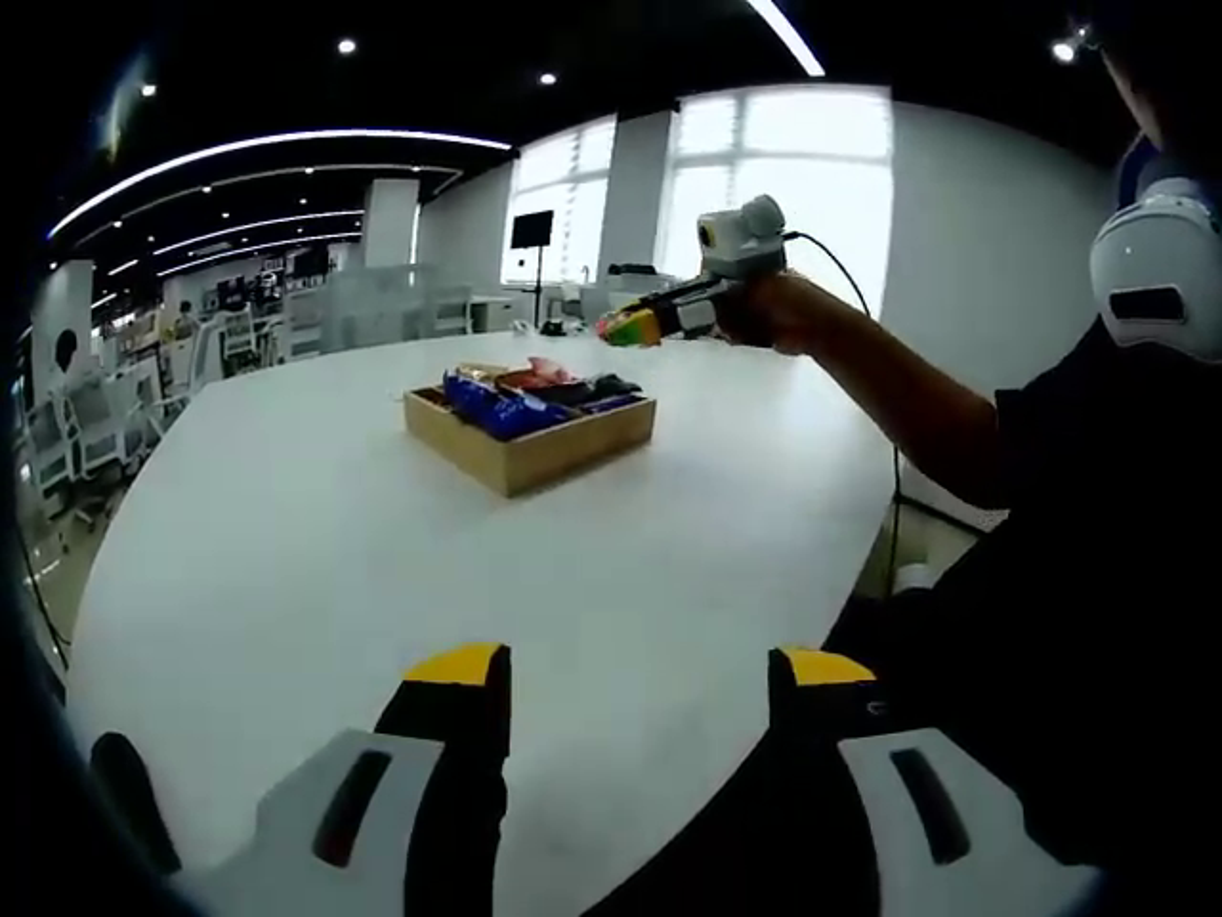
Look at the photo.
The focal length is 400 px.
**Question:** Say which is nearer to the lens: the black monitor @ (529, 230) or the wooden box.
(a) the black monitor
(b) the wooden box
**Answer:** b

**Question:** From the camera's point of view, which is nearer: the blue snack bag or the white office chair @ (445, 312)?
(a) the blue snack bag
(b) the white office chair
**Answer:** a

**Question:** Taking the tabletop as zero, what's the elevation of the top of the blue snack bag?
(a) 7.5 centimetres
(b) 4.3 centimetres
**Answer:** a

